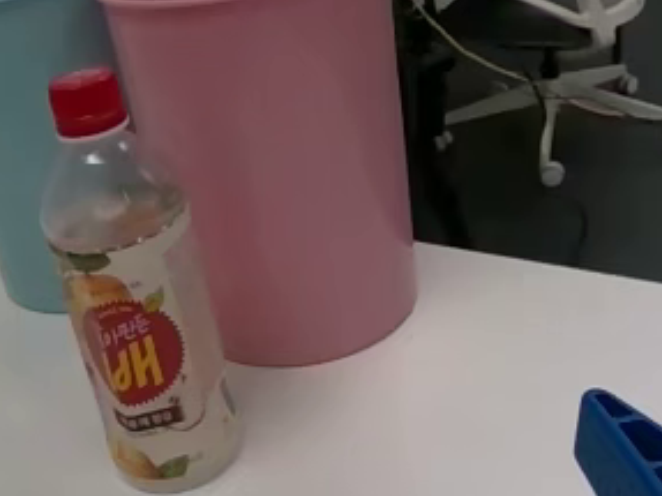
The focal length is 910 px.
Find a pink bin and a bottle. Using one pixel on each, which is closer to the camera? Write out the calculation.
Pink bin: at (280, 100), depth ~ 45.0 cm
Bottle: at (137, 298), depth ~ 40.3 cm
Compare the depths: 40.3 < 45.0
Closer to the camera: bottle
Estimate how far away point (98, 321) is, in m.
0.408
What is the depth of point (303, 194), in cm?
47.3
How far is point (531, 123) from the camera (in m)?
2.736
